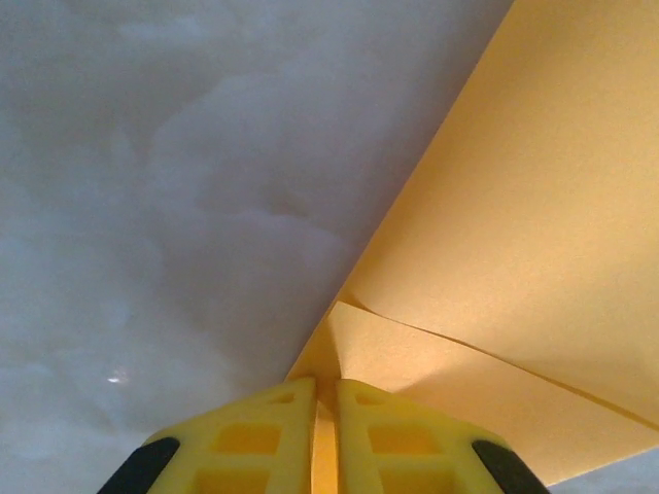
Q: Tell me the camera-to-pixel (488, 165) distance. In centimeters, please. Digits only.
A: 8.3
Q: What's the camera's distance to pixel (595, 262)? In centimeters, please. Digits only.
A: 9.0
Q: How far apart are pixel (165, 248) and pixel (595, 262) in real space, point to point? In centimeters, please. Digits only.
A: 9.4
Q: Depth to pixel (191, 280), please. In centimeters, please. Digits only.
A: 8.4
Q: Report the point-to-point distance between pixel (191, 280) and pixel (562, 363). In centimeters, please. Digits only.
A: 8.8
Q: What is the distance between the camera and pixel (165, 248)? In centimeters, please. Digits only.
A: 8.2
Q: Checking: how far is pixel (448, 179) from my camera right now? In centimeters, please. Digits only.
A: 8.3
